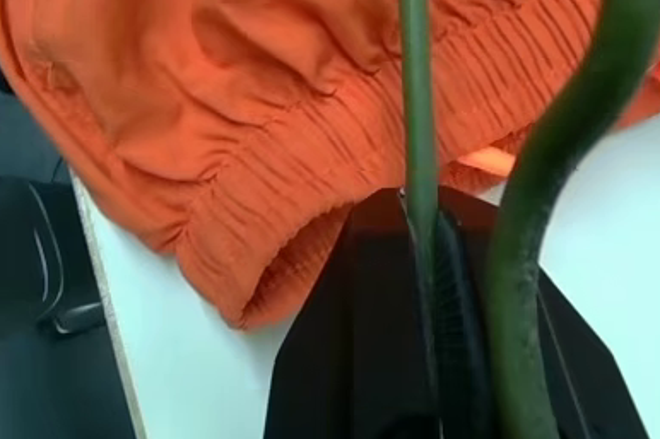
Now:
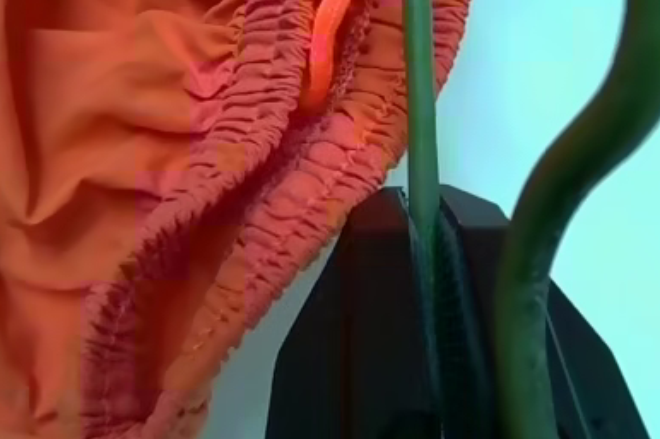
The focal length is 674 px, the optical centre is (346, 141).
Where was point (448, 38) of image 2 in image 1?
moved
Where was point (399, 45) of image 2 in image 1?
moved
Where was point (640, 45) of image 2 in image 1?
on the gripper
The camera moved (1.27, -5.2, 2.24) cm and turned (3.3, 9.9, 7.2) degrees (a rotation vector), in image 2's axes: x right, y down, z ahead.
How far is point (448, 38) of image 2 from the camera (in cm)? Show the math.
In image 1: it moved, so can't triangulate
Depth ≈ 9.5 cm
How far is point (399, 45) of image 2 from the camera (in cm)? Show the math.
In image 1: it moved, so can't triangulate
Depth ≈ 9.4 cm
